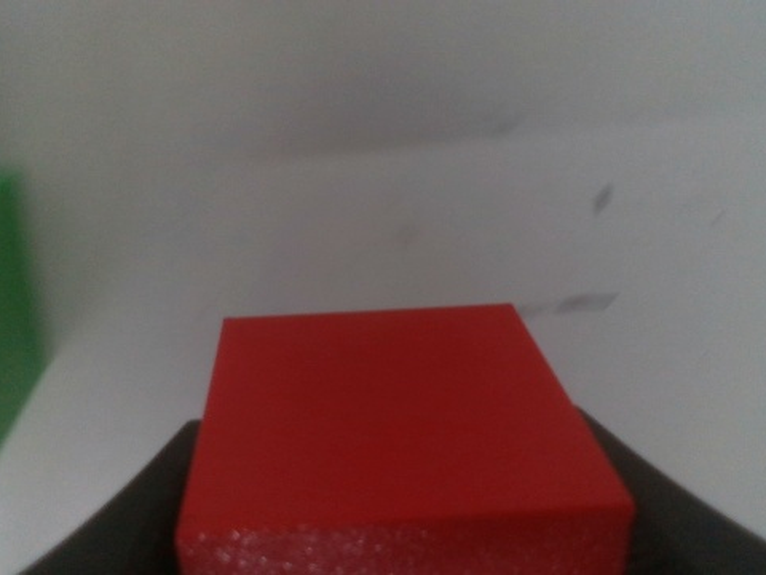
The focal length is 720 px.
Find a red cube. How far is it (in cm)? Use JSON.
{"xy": [393, 432], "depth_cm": 8.7}
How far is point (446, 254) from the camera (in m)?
0.19
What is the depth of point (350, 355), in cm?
10.6
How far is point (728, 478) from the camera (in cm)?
23.2
